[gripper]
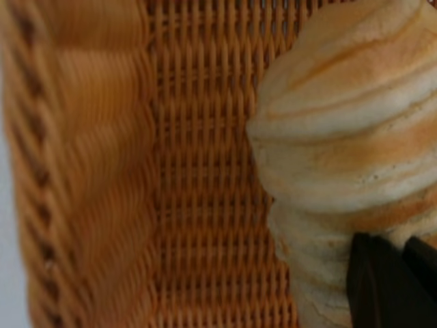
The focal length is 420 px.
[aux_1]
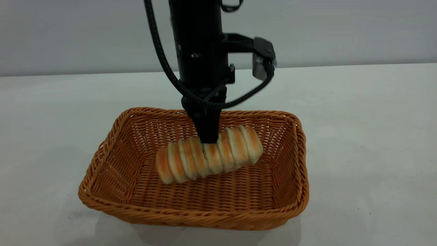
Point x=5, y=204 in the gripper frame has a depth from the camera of 22 cm.
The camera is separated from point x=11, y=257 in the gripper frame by 23 cm.
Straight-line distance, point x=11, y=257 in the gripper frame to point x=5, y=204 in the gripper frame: 3 cm.
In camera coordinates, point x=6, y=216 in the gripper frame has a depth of 22 cm.
